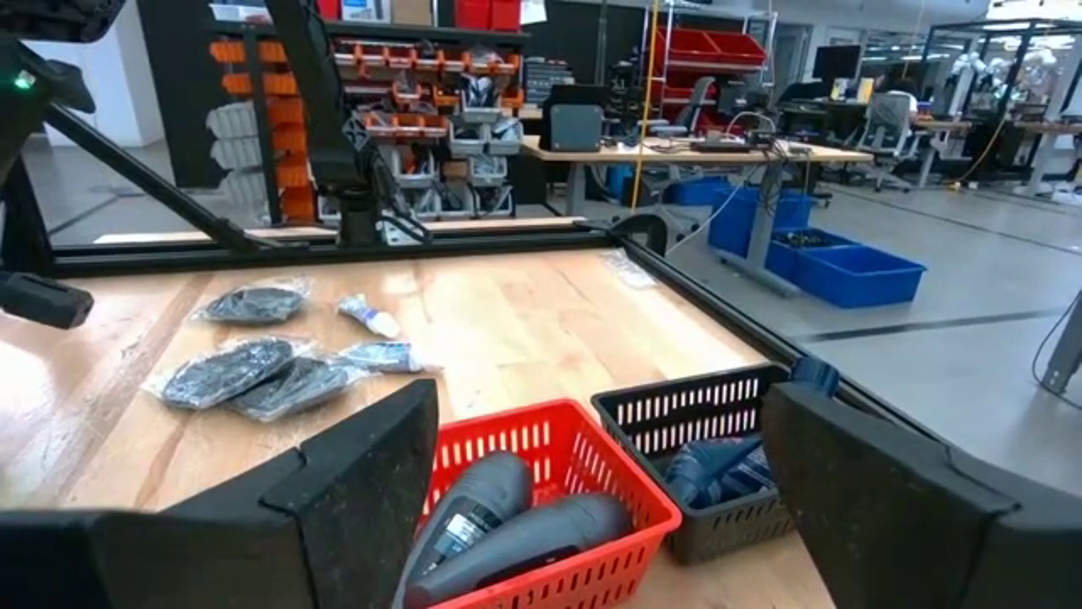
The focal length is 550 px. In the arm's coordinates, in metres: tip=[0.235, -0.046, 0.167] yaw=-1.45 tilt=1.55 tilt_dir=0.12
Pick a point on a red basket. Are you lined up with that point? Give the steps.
Red basket: pixel (546, 432)
Where the gripper would land, going straight down: below the image
Offset right in the image ≈ -0.004 m
Offset up in the image ≈ 0.181 m
Image right, in the arm's axes = (cos(yaw), sin(yaw)) = (cos(-1.45), sin(-1.45)) = (0.121, -0.993)
Image up, in the arm's axes = (-sin(yaw), cos(yaw)) = (0.993, 0.121)
Move = offset right × image right + offset up × image up = -0.004 × (0.121, -0.993) + 0.181 × (0.993, 0.121) = (0.179, 0.026) m
Goal = tip + move = (0.235, -0.046) + (0.179, 0.026) = (0.414, -0.020) m
Distance to move = √(0.179² + 0.026²) = 0.181 m
Lined up (within 0.02 m)? 0.181 ≥ 0.02, so no
